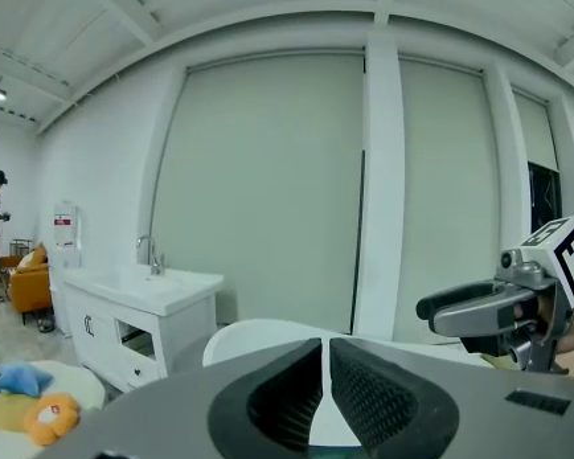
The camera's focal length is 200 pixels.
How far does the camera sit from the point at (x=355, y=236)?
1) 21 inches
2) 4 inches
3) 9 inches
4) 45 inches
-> 4) 45 inches
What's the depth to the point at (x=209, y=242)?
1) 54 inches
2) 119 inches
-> 1) 54 inches
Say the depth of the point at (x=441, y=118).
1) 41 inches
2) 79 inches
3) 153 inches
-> 1) 41 inches
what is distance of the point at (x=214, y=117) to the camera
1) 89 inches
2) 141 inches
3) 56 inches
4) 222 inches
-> 3) 56 inches
